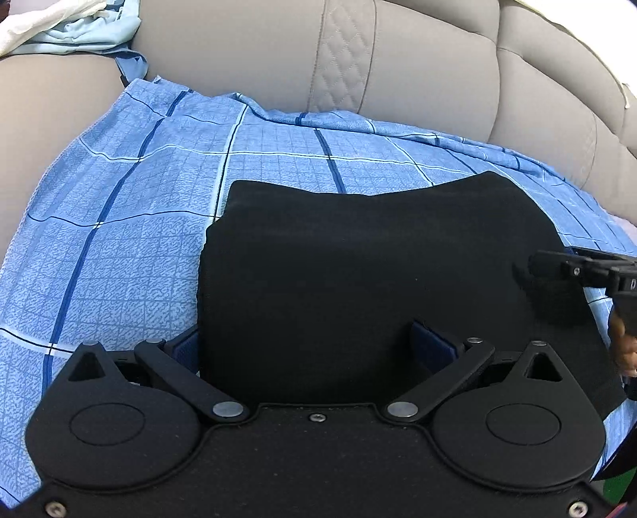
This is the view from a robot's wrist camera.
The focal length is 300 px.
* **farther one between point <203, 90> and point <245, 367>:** Point <203, 90>.
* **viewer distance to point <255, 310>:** 123mm.
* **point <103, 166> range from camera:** 251mm.
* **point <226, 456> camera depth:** 46mm.
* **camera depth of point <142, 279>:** 168mm.
